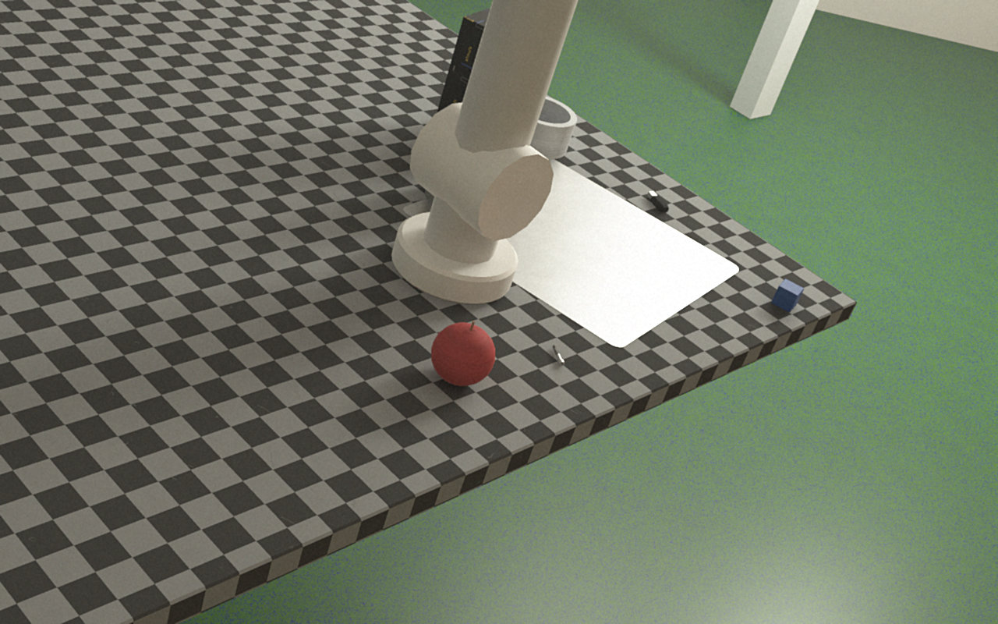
Tell me the distance from the viewpoint to the cube at <787, 296>. Roughly is fine.
From the lens, the cube at <787, 296> is about 1.5 m away.
Tell me the distance from the viewpoint to the plug at <658, 202>. Roughly is fine.
From the lens, the plug at <658, 202> is about 1.7 m away.
Tell me the distance from the viewpoint to the spot at <549, 206>. Roughly is fine.
From the lens, the spot at <549, 206> is about 1.6 m away.
Tell me the distance from the viewpoint to the spot at <781, 296>. Roughly is fine.
From the lens, the spot at <781, 296> is about 1.5 m away.
Tell me the distance from the viewpoint to the spot at <487, 209>. Roughly is fine.
From the lens, the spot at <487, 209> is about 1.3 m away.
